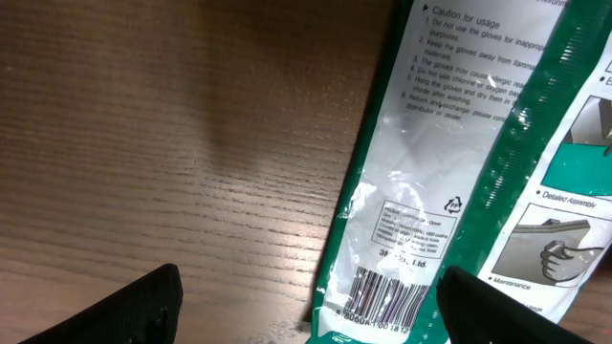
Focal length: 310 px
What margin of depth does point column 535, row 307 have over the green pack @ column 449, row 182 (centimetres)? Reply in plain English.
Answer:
From the viewpoint, point column 535, row 307 is farther than the green pack @ column 449, row 182 by approximately 2.1 cm.
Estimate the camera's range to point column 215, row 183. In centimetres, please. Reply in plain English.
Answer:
Point column 215, row 183 lies at roughly 14.2 cm from the camera.
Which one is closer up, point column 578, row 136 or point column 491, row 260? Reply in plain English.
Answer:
In this photo, of point column 578, row 136 and point column 491, row 260, the one closer to the camera is point column 578, row 136.
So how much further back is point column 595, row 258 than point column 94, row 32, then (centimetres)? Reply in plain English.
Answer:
The camera's distance to point column 595, row 258 is greater than its distance to point column 94, row 32 by 2.4 cm.
